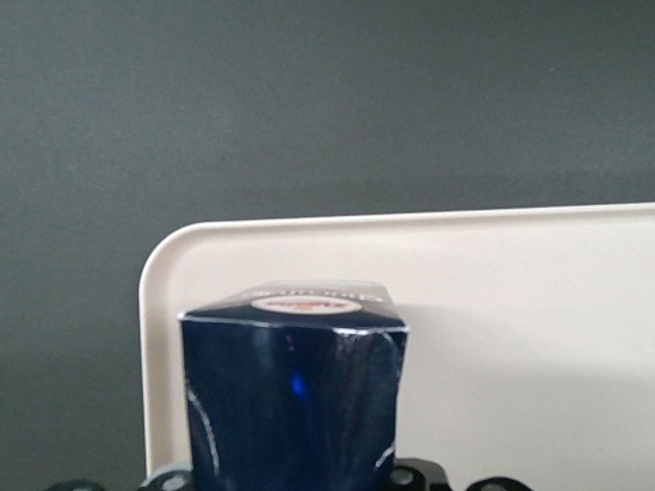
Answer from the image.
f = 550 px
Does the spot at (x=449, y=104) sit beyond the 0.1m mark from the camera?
yes
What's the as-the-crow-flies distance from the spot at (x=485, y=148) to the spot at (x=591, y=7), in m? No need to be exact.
0.09m
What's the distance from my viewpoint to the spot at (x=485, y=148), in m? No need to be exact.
0.26m
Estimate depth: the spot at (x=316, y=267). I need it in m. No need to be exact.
0.26m
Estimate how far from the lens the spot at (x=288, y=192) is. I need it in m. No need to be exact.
0.26m
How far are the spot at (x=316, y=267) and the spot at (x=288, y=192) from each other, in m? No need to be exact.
0.04m
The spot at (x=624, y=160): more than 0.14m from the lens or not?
yes
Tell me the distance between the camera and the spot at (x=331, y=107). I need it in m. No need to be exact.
0.27m
